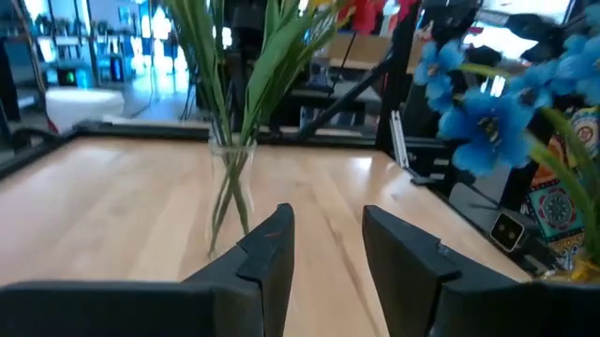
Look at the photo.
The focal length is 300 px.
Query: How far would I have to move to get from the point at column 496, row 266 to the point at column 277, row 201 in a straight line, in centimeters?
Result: Around 32.2 cm.
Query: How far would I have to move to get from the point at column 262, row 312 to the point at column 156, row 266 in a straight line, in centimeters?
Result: Around 32.1 cm.
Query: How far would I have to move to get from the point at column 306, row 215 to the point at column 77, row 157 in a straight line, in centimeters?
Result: Around 45.3 cm.
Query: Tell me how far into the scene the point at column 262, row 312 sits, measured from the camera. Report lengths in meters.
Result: That's 0.060 m.
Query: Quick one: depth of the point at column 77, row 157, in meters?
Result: It's about 0.568 m away.
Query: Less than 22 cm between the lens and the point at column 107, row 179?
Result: no
